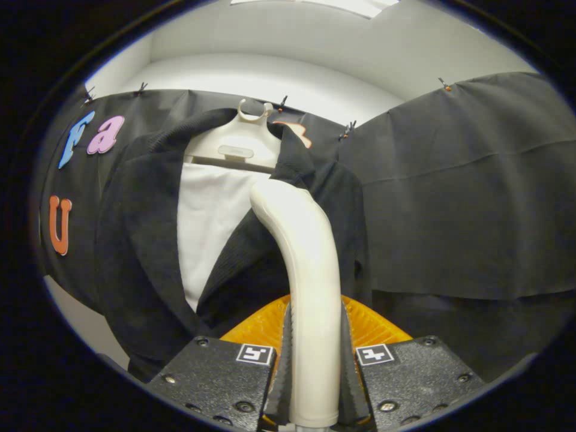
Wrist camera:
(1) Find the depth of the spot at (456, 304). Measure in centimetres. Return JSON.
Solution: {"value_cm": 24.8}
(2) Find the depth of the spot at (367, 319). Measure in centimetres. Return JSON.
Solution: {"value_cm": 9.1}
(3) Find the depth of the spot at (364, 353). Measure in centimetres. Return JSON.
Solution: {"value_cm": 5.4}
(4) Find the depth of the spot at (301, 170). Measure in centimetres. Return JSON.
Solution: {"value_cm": 24.6}
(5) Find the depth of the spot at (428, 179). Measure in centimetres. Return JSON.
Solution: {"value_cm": 40.1}
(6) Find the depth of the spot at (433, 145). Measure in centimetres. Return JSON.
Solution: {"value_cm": 38.9}
